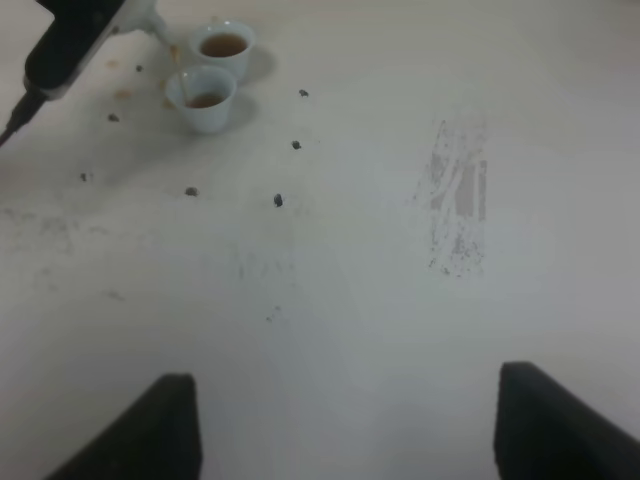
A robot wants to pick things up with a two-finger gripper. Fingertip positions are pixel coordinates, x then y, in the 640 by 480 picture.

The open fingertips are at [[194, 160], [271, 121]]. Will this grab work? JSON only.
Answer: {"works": false, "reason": "slips"}

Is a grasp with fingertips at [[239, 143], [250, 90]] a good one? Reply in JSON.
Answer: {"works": false, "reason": "slips"}

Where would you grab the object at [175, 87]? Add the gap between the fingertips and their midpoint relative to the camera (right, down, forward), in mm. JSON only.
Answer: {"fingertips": [[160, 117], [250, 103]], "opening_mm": 86, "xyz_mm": [-109, -108, 481]}

